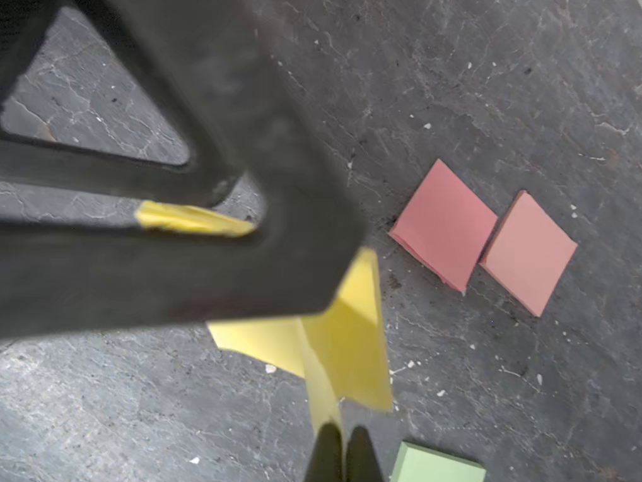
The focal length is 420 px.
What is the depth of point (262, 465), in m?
0.300
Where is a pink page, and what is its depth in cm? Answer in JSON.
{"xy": [443, 229], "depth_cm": 35.4}
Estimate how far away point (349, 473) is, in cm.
7.8
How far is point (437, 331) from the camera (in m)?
0.353
